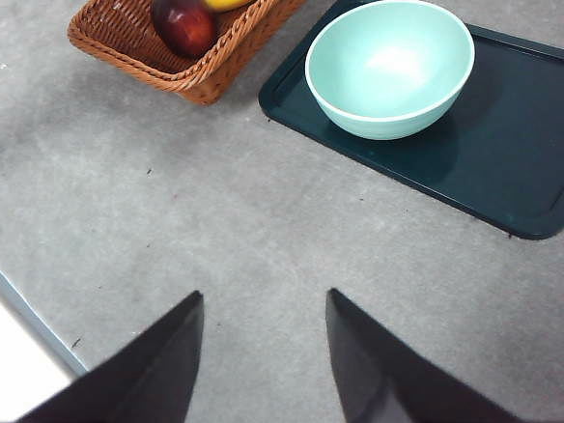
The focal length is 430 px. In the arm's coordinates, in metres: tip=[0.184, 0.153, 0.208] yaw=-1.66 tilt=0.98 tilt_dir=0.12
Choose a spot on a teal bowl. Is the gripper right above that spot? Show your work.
Teal bowl: pixel (390, 66)
Where the gripper would land: (350, 403)
Gap right in the image ≈ 0.064 m
Gap up in the image ≈ 0.257 m
Image right, in the arm's axes = (cos(yaw), sin(yaw)) = (cos(-1.66), sin(-1.66)) = (-0.089, -0.996)
Image up, in the arm's axes = (-sin(yaw), cos(yaw)) = (0.996, -0.089)
Move = gap right × image right + gap up × image up = 0.064 × (-0.089, -0.996) + 0.257 × (0.996, -0.089) = (0.250, -0.087) m
Target = tip + move = (0.184, 0.153) + (0.250, -0.087) = (0.434, 0.066) m
Length of the move = √(0.250² + (-0.087)²) = 0.265 m
Lined up (within 0.02 m)? 0.265 ≥ 0.02, so no
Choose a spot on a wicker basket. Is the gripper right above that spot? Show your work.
Wicker basket: pixel (128, 42)
Where the gripper would land: (350, 403)
Gap right in the image ≈ -0.198 m
Gap up in the image ≈ 0.362 m
Image right, in the arm's axes = (cos(yaw), sin(yaw)) = (cos(-1.66), sin(-1.66)) = (-0.089, -0.996)
Image up, in the arm's axes = (-sin(yaw), cos(yaw)) = (0.996, -0.089)
Move = gap right × image right + gap up × image up = -0.198 × (-0.089, -0.996) + 0.362 × (0.996, -0.089) = (0.378, 0.165) m
Target = tip + move = (0.184, 0.153) + (0.378, 0.165) = (0.562, 0.318) m
Length of the move = √(0.378² + 0.165²) = 0.412 m
Lined up (within 0.02 m)? 0.412 ≥ 0.02, so no
